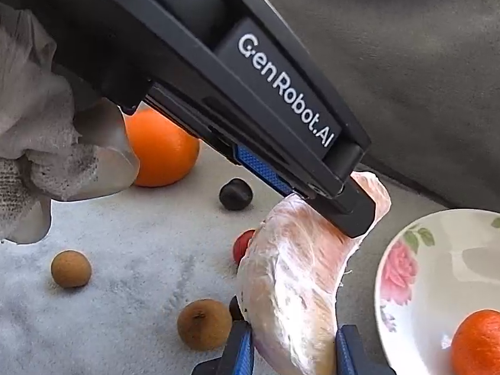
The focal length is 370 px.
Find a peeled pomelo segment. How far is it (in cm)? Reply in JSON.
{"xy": [292, 267], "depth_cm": 12.1}
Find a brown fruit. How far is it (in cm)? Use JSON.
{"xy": [203, 326], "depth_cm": 17.2}
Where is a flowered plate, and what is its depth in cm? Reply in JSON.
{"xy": [453, 264], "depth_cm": 22.3}
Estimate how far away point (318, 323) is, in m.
0.117
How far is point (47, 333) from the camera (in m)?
0.178
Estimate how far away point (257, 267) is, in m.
0.118
